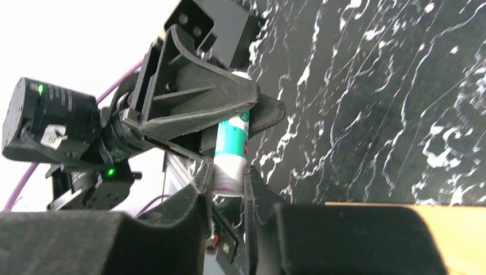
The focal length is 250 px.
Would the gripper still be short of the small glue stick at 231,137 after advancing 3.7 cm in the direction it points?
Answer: Nope.
